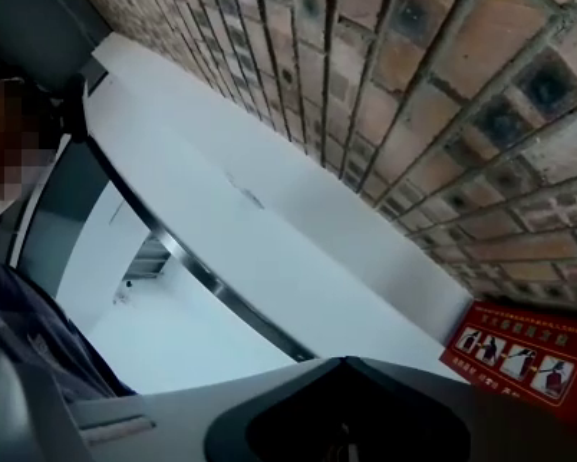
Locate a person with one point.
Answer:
(19, 307)

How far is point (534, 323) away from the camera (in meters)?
0.213

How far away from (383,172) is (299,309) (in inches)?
21.38

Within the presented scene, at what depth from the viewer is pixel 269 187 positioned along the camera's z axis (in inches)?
25.94

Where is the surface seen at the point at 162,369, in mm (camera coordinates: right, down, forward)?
(-1688, 1672, 2398)

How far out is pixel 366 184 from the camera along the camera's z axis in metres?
0.475

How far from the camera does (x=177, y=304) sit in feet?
13.122

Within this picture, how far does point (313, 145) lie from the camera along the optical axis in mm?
526

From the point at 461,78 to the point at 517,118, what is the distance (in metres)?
0.063

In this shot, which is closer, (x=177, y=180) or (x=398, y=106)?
(x=398, y=106)

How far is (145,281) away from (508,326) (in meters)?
4.893

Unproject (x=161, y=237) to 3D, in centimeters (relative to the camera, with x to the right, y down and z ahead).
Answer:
(-50.7, 1.8, 85.3)

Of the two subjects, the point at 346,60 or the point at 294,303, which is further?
the point at 294,303

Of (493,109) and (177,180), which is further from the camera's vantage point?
(177,180)

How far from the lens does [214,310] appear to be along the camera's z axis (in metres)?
3.958

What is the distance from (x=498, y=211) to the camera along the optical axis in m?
0.204

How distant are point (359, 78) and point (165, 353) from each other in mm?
3569

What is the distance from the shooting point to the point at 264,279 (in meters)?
0.767
